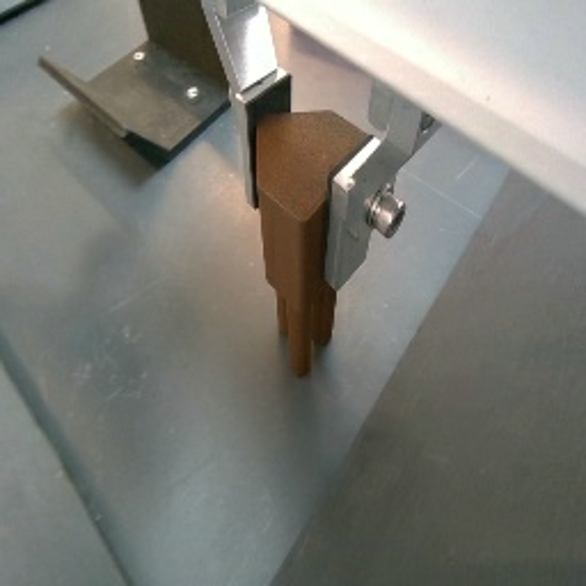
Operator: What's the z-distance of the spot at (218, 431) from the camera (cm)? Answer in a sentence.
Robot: The depth at the spot at (218, 431) is 18.6 centimeters.
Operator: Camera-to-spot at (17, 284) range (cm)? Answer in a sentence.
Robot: The spot at (17, 284) appears at a camera distance of 23.3 centimeters.
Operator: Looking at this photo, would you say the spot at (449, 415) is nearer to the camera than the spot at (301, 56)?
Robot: yes
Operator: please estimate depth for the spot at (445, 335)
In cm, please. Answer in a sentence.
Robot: The distance between the lens and the spot at (445, 335) is 17.6 centimeters.
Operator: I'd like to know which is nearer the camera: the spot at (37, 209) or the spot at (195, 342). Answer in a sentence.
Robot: The nearer to the camera, of the spot at (37, 209) and the spot at (195, 342), is the spot at (195, 342).
